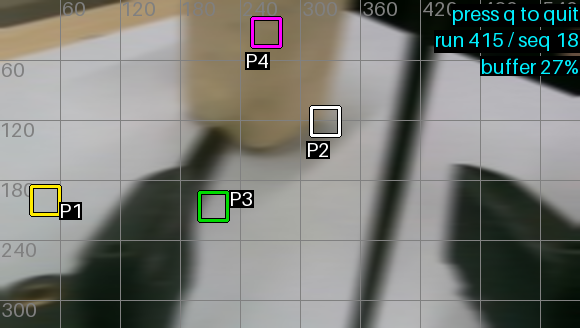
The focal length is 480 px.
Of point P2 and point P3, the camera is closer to point P3.
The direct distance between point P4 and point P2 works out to 4.4in.
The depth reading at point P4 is 10.1in.
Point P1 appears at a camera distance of 9.7in.
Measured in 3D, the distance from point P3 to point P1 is 3.5in.
